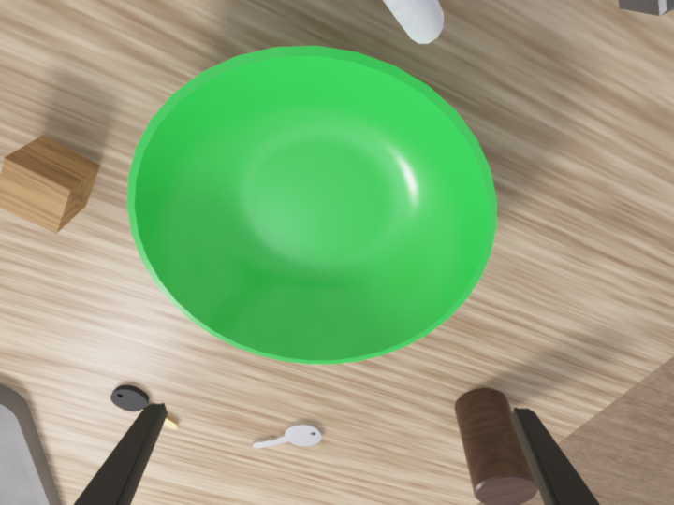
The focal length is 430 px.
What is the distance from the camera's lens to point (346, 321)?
0.222 meters

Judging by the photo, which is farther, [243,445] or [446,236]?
[243,445]

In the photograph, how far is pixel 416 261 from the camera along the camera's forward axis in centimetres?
20.7

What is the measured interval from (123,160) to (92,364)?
15.1cm

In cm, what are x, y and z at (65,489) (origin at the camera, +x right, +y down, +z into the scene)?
(-23.3, 20.4, 36.8)

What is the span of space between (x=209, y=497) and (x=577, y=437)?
1.936 metres

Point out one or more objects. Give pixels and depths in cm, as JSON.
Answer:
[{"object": "bowl", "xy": [312, 205], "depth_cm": 20.1}, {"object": "cylinder", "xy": [493, 449], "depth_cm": 24.4}, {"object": "block", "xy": [46, 183], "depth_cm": 17.4}, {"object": "key", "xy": [294, 435], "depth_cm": 30.8}]

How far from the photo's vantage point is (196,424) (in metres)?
0.309

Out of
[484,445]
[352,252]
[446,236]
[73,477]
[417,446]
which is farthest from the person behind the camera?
[73,477]

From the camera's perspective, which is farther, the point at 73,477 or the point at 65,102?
the point at 73,477

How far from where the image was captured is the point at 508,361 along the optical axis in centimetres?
26.3

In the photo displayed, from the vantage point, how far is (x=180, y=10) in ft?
0.526

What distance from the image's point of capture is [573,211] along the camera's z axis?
20.4 cm

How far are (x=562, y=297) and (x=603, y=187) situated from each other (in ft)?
0.217

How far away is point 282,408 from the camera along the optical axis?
0.971 ft

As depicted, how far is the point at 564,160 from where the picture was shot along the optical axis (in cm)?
19.0

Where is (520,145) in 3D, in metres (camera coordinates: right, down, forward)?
(0.079, -0.047, 0.186)

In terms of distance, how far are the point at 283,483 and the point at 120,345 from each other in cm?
18.2
